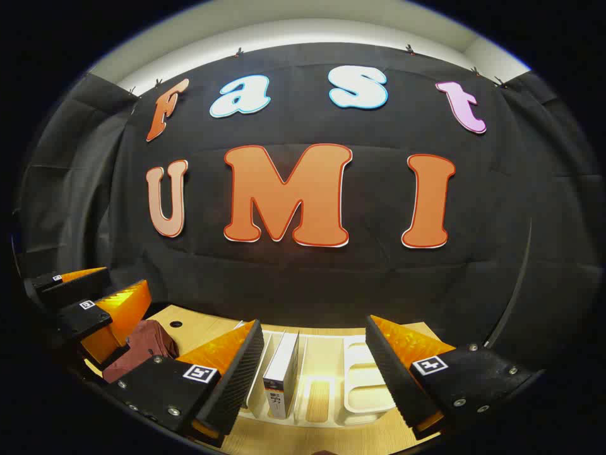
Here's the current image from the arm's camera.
distance from camera to the black cloth wall at pixel (304, 278)? About 59 centimetres.
what is distance between pixel (286, 239) and the black cloth wall at pixel (304, 278) About 15 centimetres apart.
Camera distance of pixel (184, 332)? Pixel (184, 332) sits about 55 centimetres away.
depth of pixel (443, 167) 49 centimetres or so.
